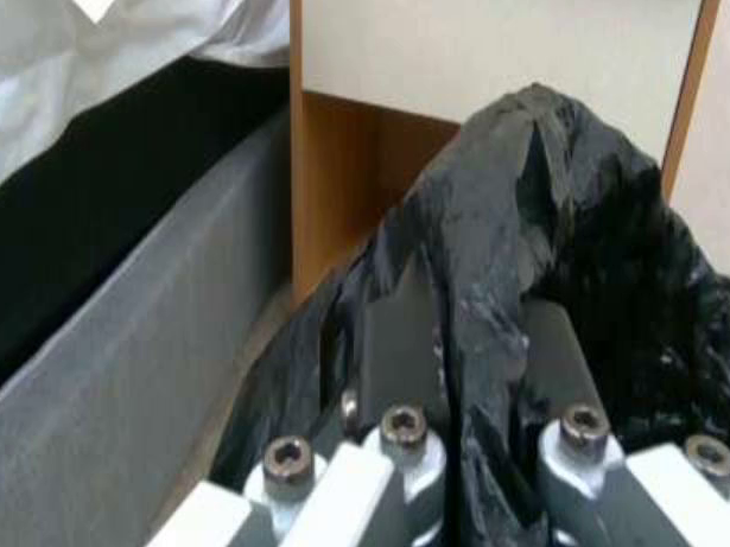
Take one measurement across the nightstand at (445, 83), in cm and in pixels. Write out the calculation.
Actual span ≈ 40.0 cm
Edge pixels: (291, 83), (697, 83)
Apparent span = 697 - 291 = 406 px
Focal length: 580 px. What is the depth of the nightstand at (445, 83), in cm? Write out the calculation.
Depth = focal length * actual span / apparent span = 580 * 40.0 / 406 = 57.1 cm
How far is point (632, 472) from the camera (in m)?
0.077
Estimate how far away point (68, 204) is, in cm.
44.4
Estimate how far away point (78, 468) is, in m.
0.452
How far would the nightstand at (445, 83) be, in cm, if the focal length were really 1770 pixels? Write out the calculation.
Depth = focal length * actual span / apparent span = 1770 * 40.0 / 406 = 174.4 cm
